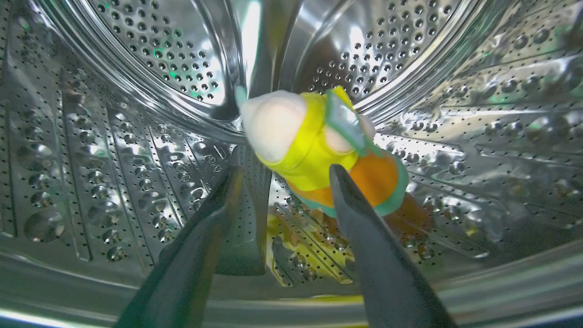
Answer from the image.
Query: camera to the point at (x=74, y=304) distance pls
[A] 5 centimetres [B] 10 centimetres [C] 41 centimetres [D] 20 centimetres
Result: [B] 10 centimetres
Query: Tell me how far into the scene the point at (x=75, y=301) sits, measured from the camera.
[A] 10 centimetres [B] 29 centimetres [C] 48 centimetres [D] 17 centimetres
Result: [A] 10 centimetres
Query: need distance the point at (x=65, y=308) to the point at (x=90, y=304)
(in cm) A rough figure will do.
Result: 1 centimetre
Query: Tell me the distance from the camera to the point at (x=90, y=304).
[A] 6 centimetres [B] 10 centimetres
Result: [B] 10 centimetres
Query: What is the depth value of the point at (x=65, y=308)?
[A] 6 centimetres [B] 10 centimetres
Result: [B] 10 centimetres
